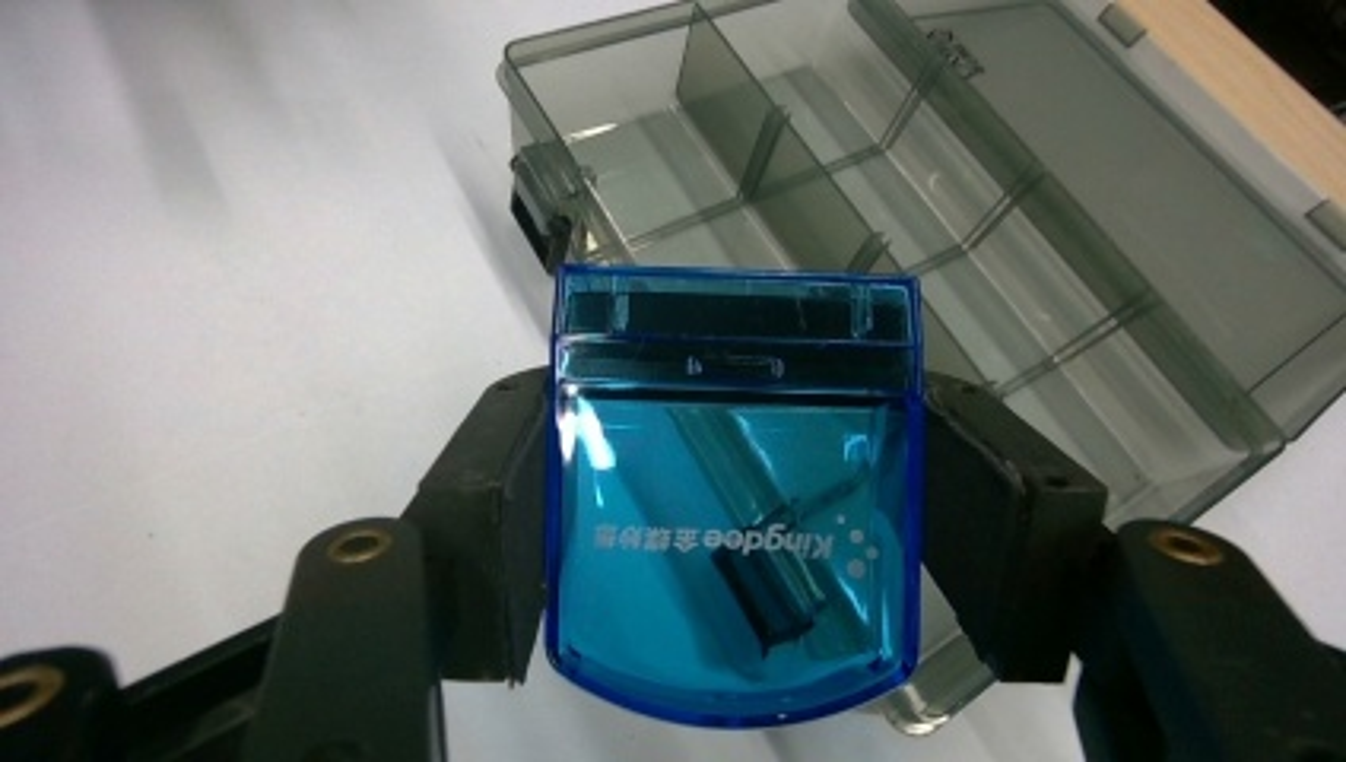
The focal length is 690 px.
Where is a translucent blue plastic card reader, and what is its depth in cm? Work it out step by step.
Position in the image: (734, 477)
Endpoints: (549, 494), (918, 501)
Apparent size = √((918 - 549)² + (501 - 494)²) = 369 px
Real size ≈ 4.5 cm
Depth = focal length × real size / apparent size = 690 × 4.5 / 369 = 8.4 cm
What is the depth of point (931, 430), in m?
0.087
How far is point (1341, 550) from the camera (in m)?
0.213
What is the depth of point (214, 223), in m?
0.199
